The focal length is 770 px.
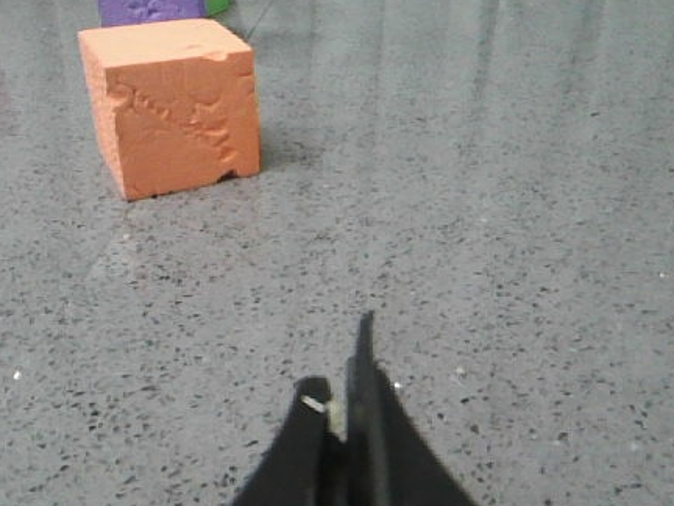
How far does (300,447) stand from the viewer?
9.1 cm

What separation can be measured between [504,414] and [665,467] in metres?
0.042

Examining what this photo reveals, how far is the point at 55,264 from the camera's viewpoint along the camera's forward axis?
0.289 m

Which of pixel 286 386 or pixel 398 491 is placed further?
pixel 286 386

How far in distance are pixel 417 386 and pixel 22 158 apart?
0.791 ft

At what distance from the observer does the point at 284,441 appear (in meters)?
0.093

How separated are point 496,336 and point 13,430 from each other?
0.482ft

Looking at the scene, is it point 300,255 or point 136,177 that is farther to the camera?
point 136,177

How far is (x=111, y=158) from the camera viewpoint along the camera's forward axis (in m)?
0.340

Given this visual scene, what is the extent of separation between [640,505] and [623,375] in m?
0.049

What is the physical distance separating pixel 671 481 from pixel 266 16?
1.604ft

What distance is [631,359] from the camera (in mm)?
239

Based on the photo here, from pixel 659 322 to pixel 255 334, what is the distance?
0.132 metres

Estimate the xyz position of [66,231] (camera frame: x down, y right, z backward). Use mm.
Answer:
(-9, -109, -310)

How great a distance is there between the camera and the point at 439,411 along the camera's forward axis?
0.221m

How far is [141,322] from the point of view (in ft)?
0.847

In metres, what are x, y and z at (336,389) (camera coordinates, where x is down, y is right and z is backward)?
(0.035, 0.000, -0.199)

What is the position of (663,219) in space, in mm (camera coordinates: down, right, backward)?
(-14, 132, -313)

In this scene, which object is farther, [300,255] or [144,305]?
[300,255]

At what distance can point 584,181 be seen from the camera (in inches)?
13.50

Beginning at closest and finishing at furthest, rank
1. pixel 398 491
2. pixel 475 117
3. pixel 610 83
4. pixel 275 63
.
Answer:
pixel 398 491 < pixel 475 117 < pixel 610 83 < pixel 275 63

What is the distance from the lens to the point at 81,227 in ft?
1.027

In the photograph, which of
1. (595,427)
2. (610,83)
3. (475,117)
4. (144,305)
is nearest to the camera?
(595,427)
